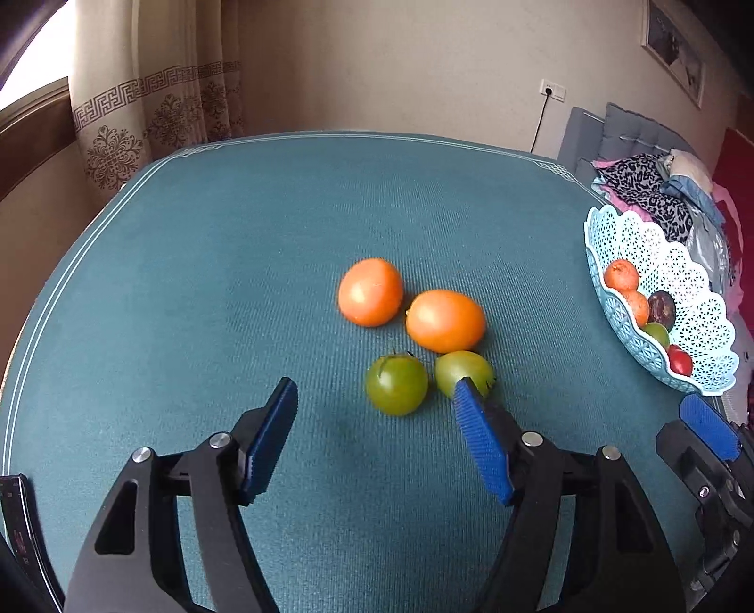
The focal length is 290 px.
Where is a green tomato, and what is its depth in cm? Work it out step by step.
Location: (396, 382)
Endpoints: (364, 384), (428, 384)
Apparent size = 428 − 364 = 64 px
Real size ≈ 3.0 cm
Depth = focal length × real size ÷ apparent size = 290 × 3.0 ÷ 64 = 13.6 cm
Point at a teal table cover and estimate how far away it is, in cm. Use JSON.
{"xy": [197, 290], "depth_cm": 18.0}
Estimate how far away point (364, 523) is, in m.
0.106
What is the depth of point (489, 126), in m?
1.197
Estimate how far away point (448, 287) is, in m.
0.201
